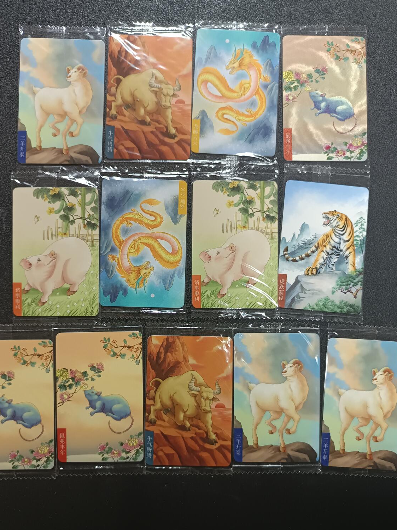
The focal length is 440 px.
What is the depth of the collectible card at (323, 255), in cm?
30.7
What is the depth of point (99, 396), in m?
0.30
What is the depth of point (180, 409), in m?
0.30
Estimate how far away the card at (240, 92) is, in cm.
31.0
